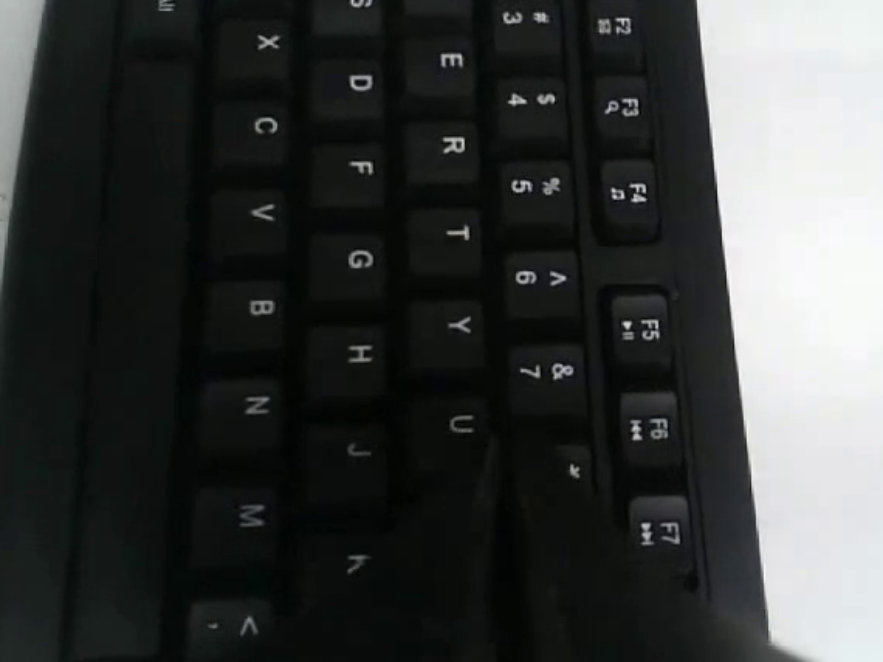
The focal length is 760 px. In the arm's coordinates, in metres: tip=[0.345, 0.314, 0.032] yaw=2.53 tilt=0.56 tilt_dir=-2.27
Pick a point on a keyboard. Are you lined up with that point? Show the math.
Keyboard: pixel (360, 225)
Spot straight below the gripper: (495, 521)
Error right in the image: about -0.027 m
Error up in the image: about 0.057 m
Image right, in the arm's axes = (cos(yaw), sin(yaw)) = (cos(2.53), sin(2.53)) = (-0.819, 0.574)
Image up, in the arm's axes = (-sin(yaw), cos(yaw)) = (-0.574, -0.819)
Move = error right * image right + error up * image up = -0.027 * (-0.819, 0.574) + 0.057 * (-0.574, -0.819) = (-0.011, -0.062) m
Goal = tip + move = (0.345, 0.314) + (-0.011, -0.062) = (0.334, 0.252) m
Distance to move = sqrt((-0.011)^2 + (-0.062)^2) = 0.063 m
Lined up (within 0.02 m)? 0.063 >= 0.02, so no
